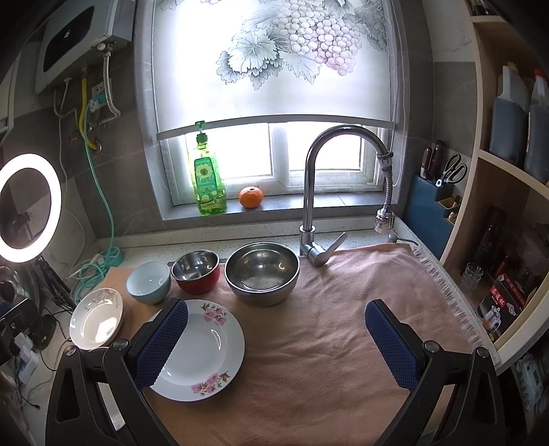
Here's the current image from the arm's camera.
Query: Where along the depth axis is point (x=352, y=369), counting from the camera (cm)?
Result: approx. 27.9cm
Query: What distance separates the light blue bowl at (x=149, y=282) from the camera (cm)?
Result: approx. 41.7cm
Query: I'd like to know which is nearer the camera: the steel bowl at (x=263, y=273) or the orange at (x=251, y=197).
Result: the steel bowl
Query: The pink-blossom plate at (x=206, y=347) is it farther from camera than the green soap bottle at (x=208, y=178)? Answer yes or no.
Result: no
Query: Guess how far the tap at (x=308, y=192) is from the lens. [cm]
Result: approx. 44.3cm
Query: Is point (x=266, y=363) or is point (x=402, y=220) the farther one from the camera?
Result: point (x=402, y=220)
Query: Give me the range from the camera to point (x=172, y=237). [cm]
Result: approx. 64.4cm
